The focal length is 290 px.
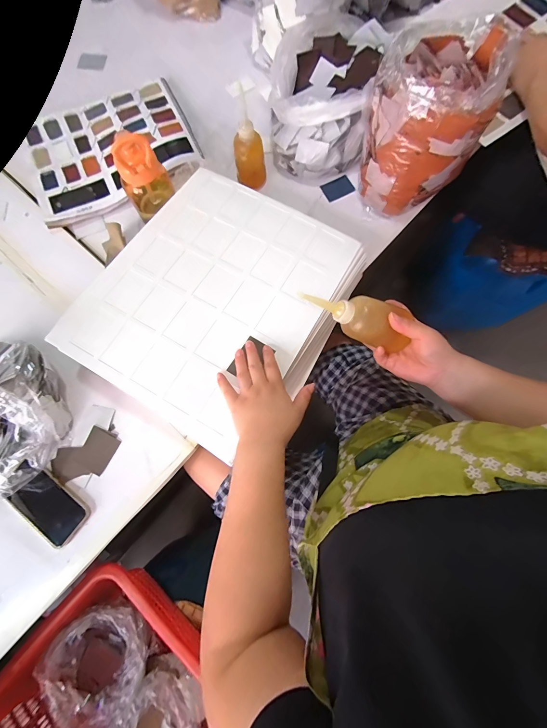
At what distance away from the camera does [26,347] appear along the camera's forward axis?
1.652 feet

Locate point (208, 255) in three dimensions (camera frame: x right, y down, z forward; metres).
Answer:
(-0.113, -0.188, 0.510)

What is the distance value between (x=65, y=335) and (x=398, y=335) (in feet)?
1.64

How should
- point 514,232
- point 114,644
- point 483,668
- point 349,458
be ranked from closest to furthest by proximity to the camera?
point 483,668
point 349,458
point 114,644
point 514,232

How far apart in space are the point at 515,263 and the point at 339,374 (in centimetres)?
59.5

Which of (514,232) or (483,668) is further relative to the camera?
(514,232)

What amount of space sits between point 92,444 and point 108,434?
0.103ft

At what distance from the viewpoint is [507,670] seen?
5.89 inches

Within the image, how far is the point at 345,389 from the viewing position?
625 millimetres

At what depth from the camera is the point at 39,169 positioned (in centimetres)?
64.9

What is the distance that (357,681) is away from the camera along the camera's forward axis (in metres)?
0.17

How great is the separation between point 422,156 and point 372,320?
348mm

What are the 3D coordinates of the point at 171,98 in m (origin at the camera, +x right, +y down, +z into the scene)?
(-0.241, -0.625, 0.693)

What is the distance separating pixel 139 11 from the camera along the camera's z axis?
31.44 inches

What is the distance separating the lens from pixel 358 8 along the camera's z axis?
2.237 ft

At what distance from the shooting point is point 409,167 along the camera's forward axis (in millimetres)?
530

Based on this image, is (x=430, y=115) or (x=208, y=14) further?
(x=208, y=14)

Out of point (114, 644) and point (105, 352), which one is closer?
point (105, 352)

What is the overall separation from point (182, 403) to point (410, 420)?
368 mm

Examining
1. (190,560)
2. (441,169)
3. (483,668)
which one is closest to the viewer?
(483,668)

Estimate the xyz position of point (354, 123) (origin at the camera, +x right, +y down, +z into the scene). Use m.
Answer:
(0.156, -0.466, 0.570)

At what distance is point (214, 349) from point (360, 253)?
32.0cm

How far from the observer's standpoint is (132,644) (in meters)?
0.54
